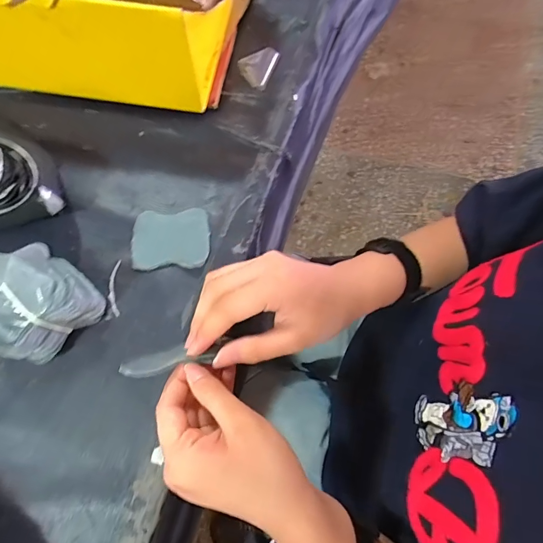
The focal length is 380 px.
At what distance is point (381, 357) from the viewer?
36.4cm

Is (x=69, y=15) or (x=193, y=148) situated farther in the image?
(x=193, y=148)

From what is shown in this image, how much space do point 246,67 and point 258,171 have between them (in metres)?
0.136

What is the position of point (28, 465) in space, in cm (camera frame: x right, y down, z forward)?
(-21.2, 16.9, 32.8)

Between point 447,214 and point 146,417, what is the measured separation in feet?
3.834

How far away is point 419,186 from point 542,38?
78.6 centimetres

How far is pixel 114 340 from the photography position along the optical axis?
1.201ft

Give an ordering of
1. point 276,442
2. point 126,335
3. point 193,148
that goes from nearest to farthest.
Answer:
point 276,442, point 126,335, point 193,148

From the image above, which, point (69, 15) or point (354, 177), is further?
point (354, 177)

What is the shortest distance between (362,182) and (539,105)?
704 millimetres

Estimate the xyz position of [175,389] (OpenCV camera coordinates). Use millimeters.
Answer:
(-63, 78, 248)

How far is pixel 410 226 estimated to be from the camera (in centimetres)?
119.7

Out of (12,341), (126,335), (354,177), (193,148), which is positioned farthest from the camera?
(354,177)

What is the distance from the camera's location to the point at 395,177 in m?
1.259

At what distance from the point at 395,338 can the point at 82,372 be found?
0.292 m

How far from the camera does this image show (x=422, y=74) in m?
1.378

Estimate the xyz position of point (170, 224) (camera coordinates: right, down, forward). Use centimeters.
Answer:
(-10.6, -4.9, 39.3)

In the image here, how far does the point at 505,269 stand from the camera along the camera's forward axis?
26.0 cm

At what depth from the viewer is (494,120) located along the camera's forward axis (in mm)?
1322

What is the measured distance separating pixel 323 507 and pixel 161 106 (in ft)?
1.358

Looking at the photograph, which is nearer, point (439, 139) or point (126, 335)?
point (126, 335)

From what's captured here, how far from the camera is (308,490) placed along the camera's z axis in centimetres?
24.0

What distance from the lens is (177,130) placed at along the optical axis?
0.424m
